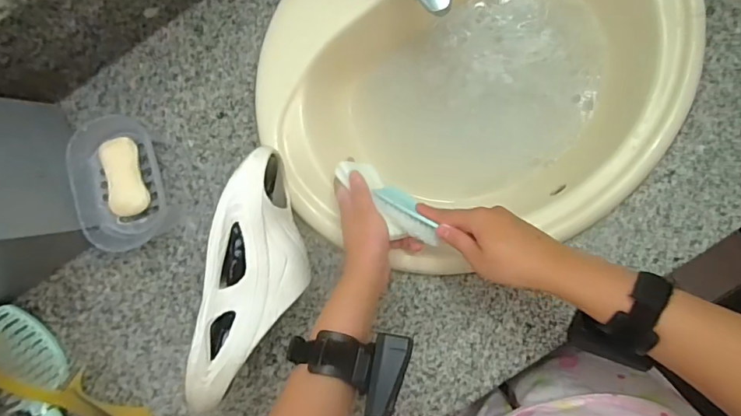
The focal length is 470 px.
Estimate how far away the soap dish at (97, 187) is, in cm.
57.2
